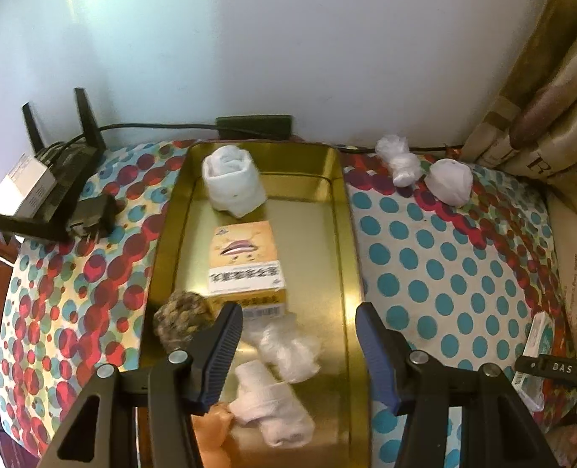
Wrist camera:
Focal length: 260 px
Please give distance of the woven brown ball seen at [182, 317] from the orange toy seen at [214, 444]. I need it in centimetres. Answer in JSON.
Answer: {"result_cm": 8.9}
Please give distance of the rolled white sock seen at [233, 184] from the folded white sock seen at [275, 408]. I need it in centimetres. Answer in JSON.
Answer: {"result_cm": 17.5}
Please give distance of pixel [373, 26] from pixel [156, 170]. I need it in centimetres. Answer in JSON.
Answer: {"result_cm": 30.6}
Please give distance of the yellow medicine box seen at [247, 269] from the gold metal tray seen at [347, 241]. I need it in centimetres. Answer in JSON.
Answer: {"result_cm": 8.9}
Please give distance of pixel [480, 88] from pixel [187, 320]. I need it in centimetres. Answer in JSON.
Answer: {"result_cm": 42.7}
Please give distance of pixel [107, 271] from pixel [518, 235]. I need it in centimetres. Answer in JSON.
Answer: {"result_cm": 53.5}
